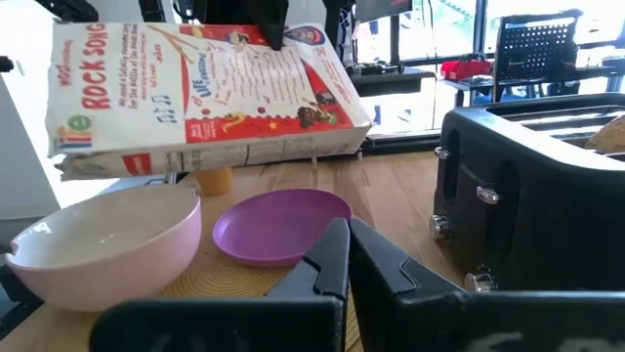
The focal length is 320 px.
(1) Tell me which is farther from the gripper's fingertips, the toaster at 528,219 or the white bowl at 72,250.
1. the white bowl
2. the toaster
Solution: 1. the white bowl
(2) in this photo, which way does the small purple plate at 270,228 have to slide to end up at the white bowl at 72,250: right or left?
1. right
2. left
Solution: 2. left
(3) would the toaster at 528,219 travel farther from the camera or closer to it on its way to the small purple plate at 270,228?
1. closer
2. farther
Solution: 2. farther
